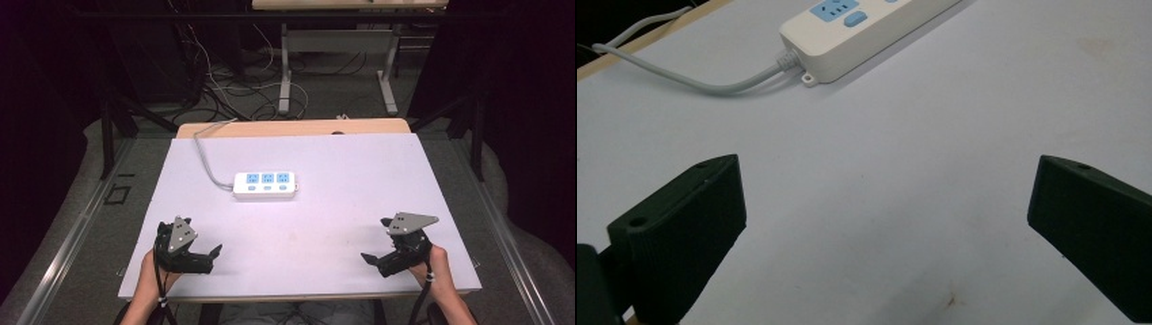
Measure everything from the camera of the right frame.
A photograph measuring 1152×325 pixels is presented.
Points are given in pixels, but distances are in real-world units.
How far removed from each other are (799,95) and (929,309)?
182 mm

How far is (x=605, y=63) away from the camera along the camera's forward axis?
329 millimetres

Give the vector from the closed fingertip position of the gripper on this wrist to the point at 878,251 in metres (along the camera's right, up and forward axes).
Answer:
(-0.002, -0.040, 0.043)

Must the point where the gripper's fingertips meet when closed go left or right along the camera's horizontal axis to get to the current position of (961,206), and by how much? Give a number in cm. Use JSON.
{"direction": "right", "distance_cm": 4.4}

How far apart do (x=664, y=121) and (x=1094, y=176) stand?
29.6 cm

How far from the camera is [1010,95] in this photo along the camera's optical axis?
7.82 inches

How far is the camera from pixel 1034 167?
0.17 m

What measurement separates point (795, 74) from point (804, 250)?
157 mm

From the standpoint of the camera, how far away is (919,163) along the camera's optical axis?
18.3cm

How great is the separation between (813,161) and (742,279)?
8.2cm

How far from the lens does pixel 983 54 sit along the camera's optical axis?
226mm

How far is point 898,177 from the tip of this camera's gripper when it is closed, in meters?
0.07

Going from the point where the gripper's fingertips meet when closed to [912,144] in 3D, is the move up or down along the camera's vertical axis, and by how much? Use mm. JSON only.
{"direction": "up", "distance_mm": 20}

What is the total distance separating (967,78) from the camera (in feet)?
0.70

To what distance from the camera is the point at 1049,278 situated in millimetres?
135

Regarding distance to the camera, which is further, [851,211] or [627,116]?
[627,116]

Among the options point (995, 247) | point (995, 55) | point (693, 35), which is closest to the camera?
point (995, 247)

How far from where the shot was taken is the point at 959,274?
143 mm

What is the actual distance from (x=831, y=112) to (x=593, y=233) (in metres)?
0.18

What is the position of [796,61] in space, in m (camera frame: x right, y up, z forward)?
(-0.057, 0.083, 0.242)

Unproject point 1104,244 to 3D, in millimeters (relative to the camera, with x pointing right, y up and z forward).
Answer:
(59, -20, 72)

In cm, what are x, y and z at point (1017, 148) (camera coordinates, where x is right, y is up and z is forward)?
(9.1, 0.9, 17.6)

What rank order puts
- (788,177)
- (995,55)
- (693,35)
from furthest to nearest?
(693,35), (995,55), (788,177)

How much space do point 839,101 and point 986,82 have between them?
108 mm

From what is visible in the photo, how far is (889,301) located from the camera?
0.14m

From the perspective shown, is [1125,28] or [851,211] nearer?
[851,211]
